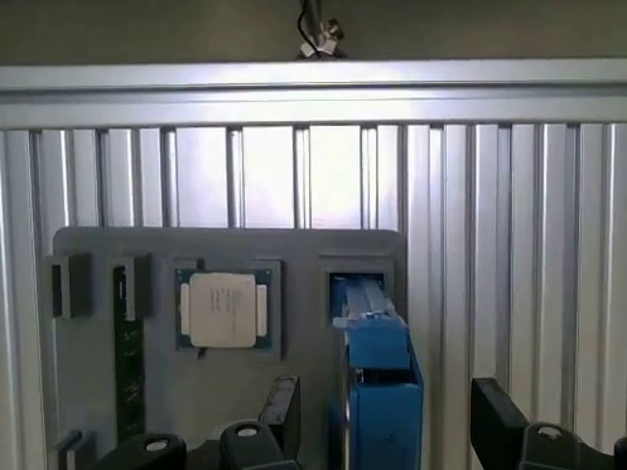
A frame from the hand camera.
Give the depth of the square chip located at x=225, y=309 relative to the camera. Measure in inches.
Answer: 11.0 in
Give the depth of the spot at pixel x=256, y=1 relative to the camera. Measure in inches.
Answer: 43.6 in
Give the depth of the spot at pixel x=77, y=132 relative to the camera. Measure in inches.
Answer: 11.9 in
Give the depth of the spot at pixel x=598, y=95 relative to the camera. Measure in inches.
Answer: 10.9 in
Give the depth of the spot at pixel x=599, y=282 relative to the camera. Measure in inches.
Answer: 11.1 in
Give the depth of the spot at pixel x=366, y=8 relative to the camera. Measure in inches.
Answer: 42.7 in
